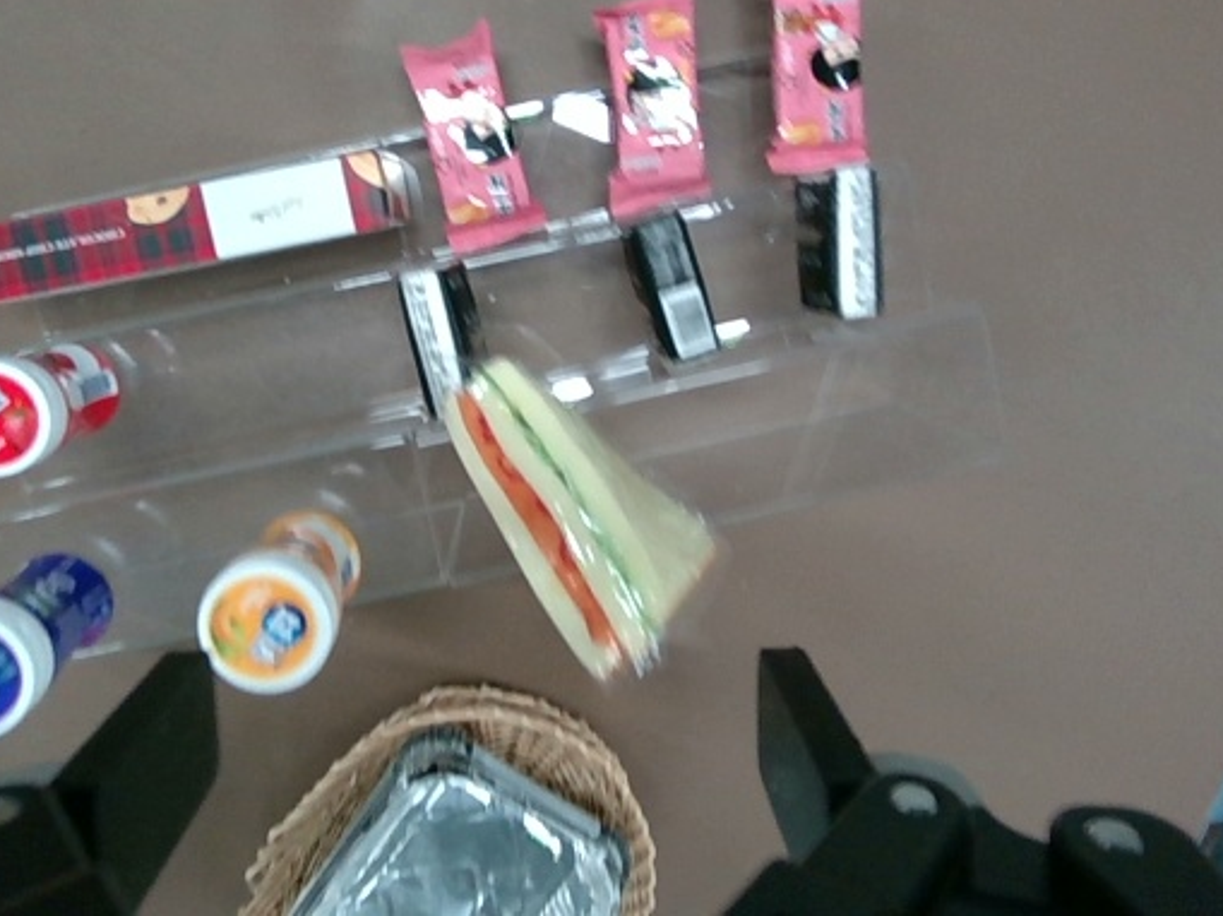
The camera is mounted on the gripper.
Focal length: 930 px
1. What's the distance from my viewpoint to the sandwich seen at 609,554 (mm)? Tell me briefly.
From the lens, the sandwich seen at 609,554 is about 370 mm away.
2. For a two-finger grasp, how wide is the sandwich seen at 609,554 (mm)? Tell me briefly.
The sandwich seen at 609,554 has a width of 65 mm.
